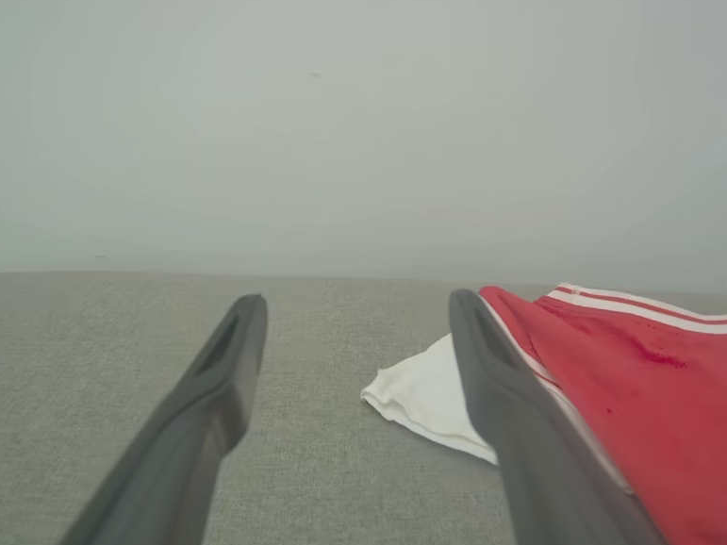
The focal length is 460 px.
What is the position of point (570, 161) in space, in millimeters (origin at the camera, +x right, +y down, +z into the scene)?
(248, -133, 546)

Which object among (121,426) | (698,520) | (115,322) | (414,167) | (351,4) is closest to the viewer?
(698,520)

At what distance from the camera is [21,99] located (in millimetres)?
500

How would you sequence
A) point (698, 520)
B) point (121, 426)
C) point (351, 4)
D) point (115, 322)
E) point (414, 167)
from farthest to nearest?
1. point (414, 167)
2. point (351, 4)
3. point (115, 322)
4. point (121, 426)
5. point (698, 520)

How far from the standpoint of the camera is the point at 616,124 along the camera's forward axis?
52.7 centimetres

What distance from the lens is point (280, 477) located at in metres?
0.229

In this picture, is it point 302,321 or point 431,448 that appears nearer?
point 431,448

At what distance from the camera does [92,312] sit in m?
0.360

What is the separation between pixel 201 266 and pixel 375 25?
13.86 inches

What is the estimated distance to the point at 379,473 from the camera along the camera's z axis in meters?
0.233

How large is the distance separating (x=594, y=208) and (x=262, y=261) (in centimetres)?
42.7

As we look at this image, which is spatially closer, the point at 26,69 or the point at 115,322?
the point at 115,322

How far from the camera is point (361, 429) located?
259 millimetres

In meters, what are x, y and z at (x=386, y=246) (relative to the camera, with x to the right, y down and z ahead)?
(0.028, -0.033, 0.589)

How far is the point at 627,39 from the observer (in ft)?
1.592

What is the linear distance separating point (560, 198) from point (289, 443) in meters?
0.466

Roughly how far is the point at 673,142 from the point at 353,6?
408mm

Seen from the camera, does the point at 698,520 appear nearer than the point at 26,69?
Yes

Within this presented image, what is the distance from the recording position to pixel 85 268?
1.954ft

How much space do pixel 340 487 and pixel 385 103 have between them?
409mm

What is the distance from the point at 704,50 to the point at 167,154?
24.28 inches

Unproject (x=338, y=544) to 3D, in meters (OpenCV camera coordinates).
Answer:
(-0.011, 0.120, 0.201)

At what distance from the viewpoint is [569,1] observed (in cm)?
46.8
